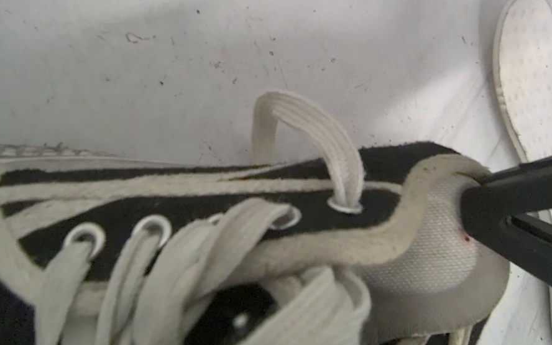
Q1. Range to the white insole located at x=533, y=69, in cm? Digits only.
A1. 25.1

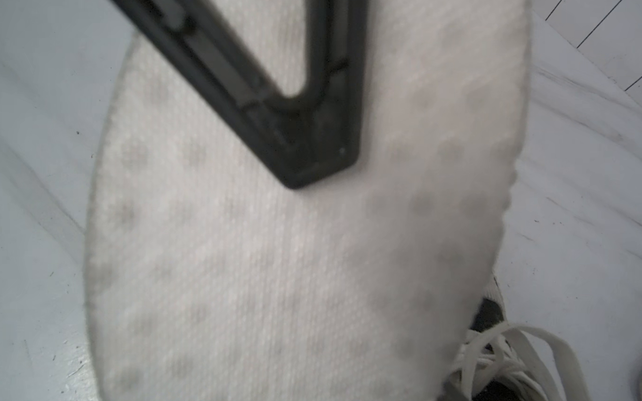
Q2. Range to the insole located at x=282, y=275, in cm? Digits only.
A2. 5.9

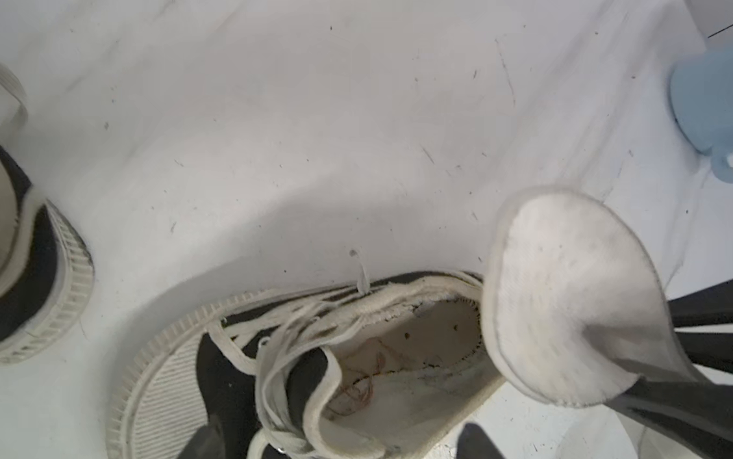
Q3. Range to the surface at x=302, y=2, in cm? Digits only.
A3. 31.3

